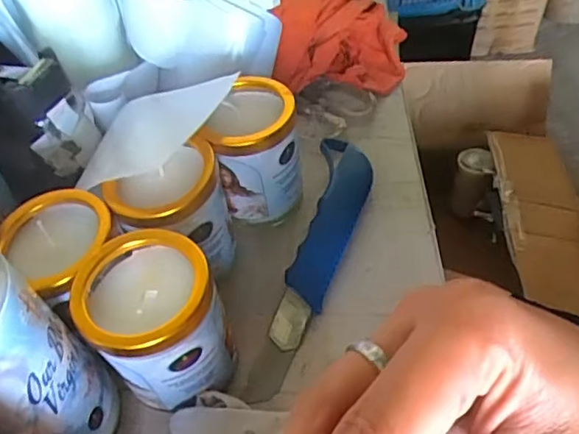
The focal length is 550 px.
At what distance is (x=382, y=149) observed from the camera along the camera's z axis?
0.40m

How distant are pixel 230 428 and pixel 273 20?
280 mm

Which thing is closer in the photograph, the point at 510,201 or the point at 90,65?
the point at 90,65

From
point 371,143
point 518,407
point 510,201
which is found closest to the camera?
point 518,407

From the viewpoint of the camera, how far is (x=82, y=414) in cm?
25.1

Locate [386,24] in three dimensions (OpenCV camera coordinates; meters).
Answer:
(0.081, -0.161, 0.463)

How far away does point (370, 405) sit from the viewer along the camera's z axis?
5.15 inches

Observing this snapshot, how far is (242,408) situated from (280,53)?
0.858 ft

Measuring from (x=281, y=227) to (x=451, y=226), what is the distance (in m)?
0.64

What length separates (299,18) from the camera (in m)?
0.42

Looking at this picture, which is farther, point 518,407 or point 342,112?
point 342,112

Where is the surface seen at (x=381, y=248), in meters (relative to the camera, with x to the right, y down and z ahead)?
(0.057, 0.020, 0.344)

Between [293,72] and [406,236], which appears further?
[293,72]

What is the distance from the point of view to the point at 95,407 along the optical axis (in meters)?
0.26

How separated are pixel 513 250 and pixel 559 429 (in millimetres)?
746

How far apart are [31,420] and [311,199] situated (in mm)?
219

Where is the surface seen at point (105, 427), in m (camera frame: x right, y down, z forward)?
(-0.090, 0.103, 0.270)

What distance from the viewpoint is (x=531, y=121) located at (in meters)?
1.02

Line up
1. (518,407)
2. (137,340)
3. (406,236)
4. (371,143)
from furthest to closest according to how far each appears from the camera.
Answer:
1. (371,143)
2. (406,236)
3. (137,340)
4. (518,407)

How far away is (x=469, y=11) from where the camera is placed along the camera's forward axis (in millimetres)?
1368

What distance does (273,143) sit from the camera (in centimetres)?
31.0

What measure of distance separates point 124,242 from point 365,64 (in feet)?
0.90

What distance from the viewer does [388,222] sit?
0.36m
